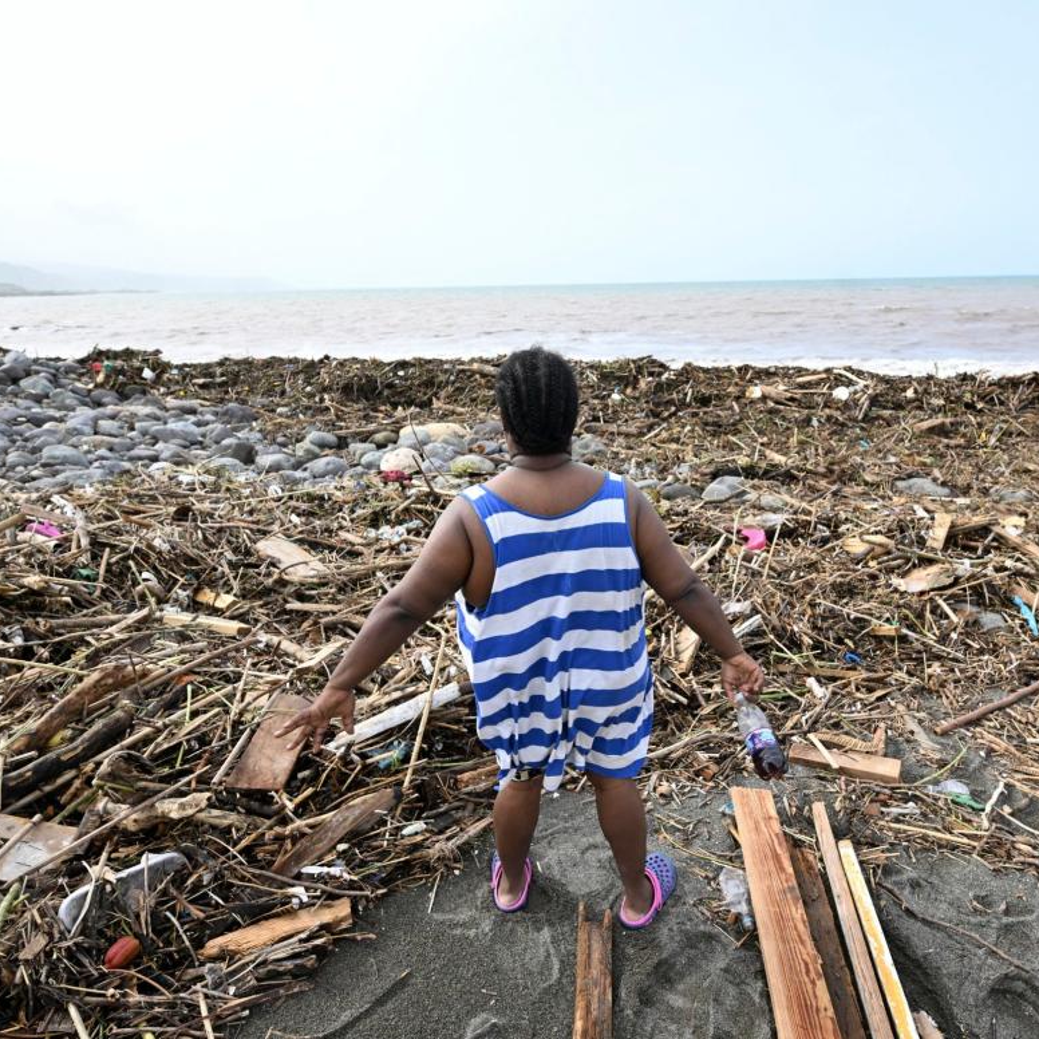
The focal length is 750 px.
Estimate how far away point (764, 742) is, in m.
3.01
